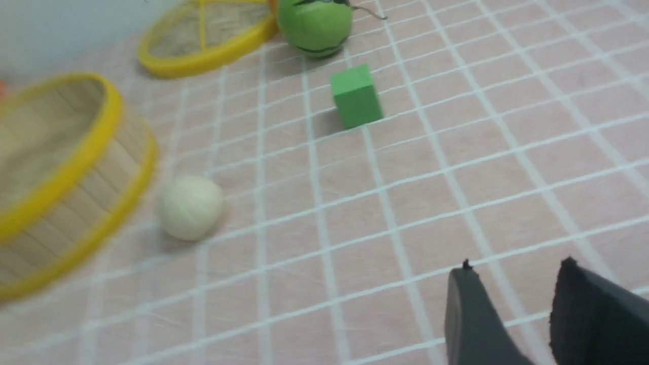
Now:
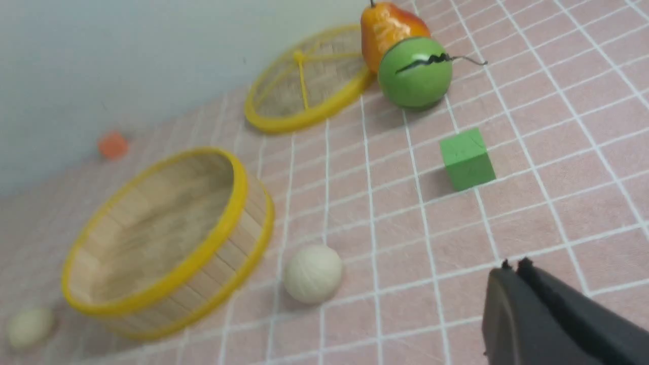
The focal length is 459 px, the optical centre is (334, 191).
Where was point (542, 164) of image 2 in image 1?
[428, 105]
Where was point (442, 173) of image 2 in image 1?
[334, 113]
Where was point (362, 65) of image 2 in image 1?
[267, 12]
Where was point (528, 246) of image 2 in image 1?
[410, 172]
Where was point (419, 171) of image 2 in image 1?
[312, 112]
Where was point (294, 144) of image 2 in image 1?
[186, 87]
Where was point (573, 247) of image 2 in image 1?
[452, 171]
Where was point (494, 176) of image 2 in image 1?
[382, 116]
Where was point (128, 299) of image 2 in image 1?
out of view
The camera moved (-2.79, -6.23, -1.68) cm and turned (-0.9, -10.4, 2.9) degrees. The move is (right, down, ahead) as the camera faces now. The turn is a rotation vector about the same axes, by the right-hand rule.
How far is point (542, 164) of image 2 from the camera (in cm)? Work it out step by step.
Same point in image 1: (428, 105)
Lens distortion: small
With the camera's turn undone = (428, 105) rotated by (0.9, 10.4, -2.9) degrees = (515, 85)
Parallax in y = 85 - 164 = -79 px
Pixels from centre = 85 - 191 = -106 px
Depth = (focal length * move down - pixels from centre * move ahead) / parallax = (459 * (-6.23) - (-106) * (-1.68)) / (-79) = (-2859.57 - 178.08) / (-79) = -3037.65 / (-79) = 38.5 cm
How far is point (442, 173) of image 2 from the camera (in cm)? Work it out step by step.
Same point in image 1: (334, 113)
Lens distortion: small
With the camera's turn undone = (334, 113) rotated by (0.9, 10.4, -2.9) degrees = (414, 102)
Parallax in y = 102 - 173 = -71 px
Pixels from centre = 102 - 191 = -89 px
Depth = (focal length * move down - pixels from centre * move ahead) / parallax = (459 * (-6.23) - (-89) * (-1.68)) / (-71) = (-2859.57 - 149.52) / (-71) = -3009.09 / (-71) = 42.4 cm
